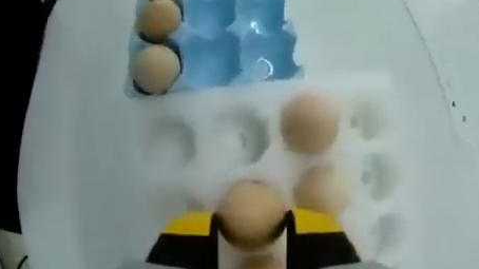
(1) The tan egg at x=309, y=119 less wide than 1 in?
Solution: No.
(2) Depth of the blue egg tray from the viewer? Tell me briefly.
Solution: Looks like 6.9 in.
